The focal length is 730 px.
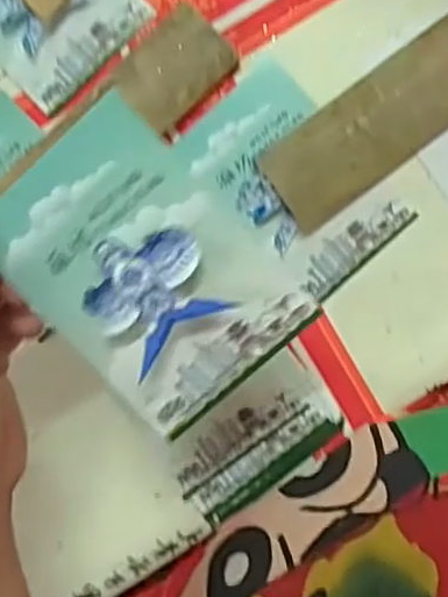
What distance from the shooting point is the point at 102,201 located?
0.949 ft

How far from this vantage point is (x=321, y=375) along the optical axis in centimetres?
41.2

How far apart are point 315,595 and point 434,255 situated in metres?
0.195

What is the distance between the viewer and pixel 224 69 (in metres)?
0.399

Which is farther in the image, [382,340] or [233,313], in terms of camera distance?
[382,340]

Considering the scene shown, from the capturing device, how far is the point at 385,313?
0.406 meters

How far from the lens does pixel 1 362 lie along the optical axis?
1.129 ft

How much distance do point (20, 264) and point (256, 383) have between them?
16.1 centimetres

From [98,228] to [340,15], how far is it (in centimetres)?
20.3

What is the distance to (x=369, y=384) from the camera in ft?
1.339

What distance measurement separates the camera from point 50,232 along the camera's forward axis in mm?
296

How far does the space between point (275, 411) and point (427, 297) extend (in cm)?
10.4

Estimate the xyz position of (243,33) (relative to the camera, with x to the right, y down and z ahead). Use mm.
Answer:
(11, -151, 404)

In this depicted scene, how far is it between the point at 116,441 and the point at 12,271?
0.531ft

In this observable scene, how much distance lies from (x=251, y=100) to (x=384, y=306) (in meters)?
0.137

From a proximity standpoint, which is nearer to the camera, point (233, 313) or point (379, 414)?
point (233, 313)

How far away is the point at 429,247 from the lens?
0.401 meters

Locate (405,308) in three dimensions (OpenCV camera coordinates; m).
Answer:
(0.100, 0.005, 0.404)

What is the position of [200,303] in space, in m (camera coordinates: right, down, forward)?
(-0.009, 0.001, 0.293)

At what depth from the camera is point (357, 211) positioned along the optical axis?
40.6cm
